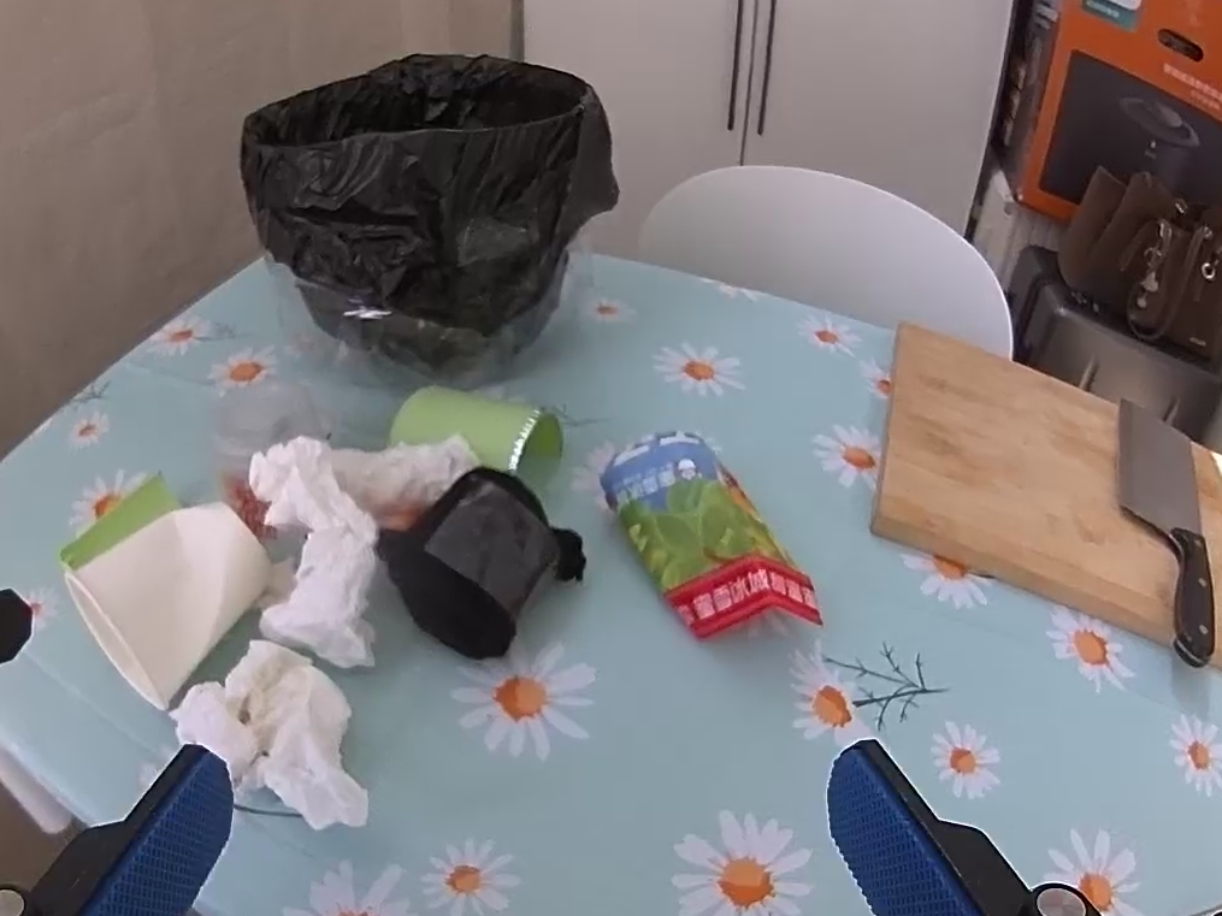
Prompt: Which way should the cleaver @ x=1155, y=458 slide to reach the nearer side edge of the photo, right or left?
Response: right

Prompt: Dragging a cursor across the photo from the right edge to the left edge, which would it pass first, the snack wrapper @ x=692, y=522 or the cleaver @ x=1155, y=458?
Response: the cleaver

